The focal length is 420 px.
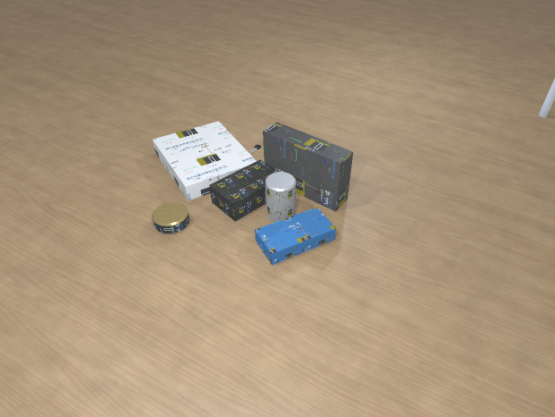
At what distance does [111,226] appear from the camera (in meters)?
1.065

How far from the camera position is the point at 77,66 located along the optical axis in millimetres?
1765

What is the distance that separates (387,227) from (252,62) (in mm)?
1081

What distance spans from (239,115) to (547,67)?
138.4cm

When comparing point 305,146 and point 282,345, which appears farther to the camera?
point 305,146

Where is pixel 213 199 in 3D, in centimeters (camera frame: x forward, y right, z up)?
(111.3, -16.6, 2.2)

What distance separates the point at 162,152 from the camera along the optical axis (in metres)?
1.216

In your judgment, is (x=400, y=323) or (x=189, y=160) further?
(x=189, y=160)

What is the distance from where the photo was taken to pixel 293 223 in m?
1.006

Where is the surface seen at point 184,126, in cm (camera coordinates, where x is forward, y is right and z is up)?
(141.7, -30.3, 26.8)

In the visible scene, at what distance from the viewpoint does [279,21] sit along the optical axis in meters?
2.190

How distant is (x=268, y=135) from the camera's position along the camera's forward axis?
1.096 m

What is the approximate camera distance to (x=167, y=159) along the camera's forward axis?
119.0 cm

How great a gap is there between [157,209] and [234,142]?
323mm

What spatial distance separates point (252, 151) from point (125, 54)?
935 mm

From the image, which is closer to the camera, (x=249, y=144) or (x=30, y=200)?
(x=30, y=200)

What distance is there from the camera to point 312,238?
971mm
